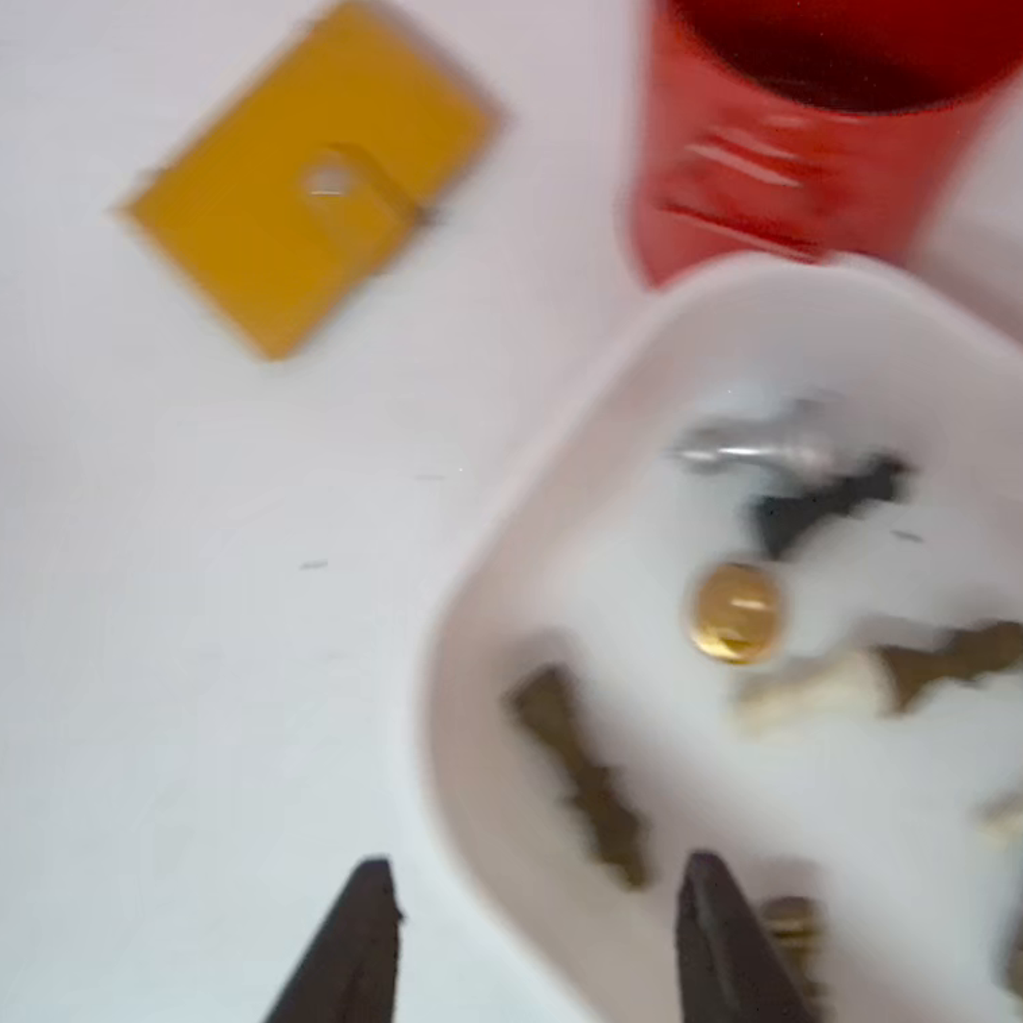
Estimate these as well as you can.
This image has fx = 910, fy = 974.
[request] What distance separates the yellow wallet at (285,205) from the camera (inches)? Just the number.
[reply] 11.7
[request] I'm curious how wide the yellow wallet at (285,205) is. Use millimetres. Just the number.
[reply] 106
